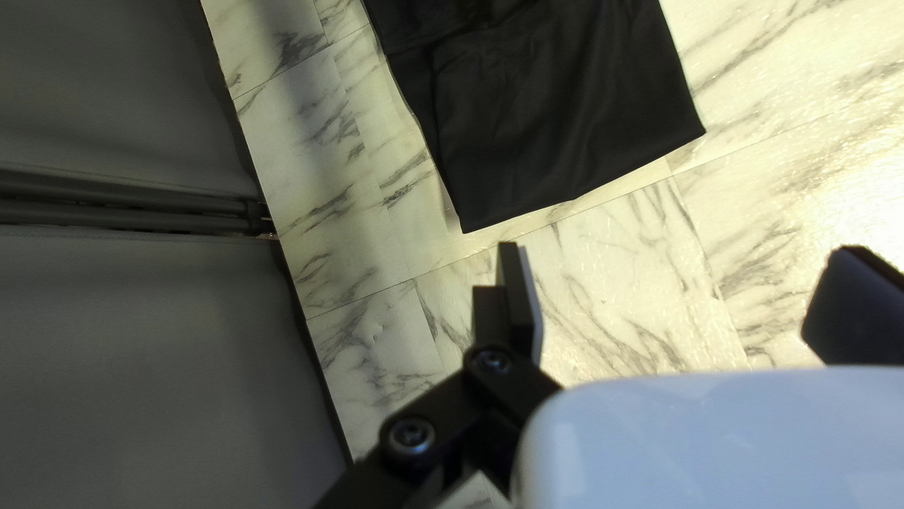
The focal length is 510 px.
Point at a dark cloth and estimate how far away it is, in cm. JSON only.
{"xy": [541, 80], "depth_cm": 55.3}
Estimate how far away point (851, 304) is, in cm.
13.1
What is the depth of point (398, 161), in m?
0.610
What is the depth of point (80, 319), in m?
0.414
